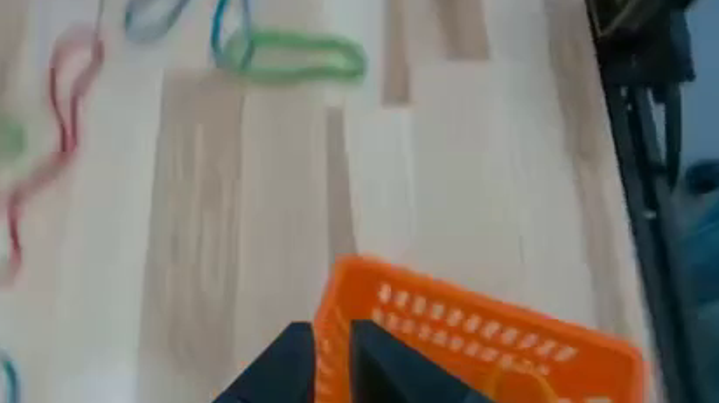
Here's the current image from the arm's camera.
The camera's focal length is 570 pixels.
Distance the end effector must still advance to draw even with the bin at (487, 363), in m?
around 0.110 m
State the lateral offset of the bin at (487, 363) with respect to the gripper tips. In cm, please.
right: 7.6 cm
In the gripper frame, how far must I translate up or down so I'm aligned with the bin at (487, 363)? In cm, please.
down: 7.1 cm
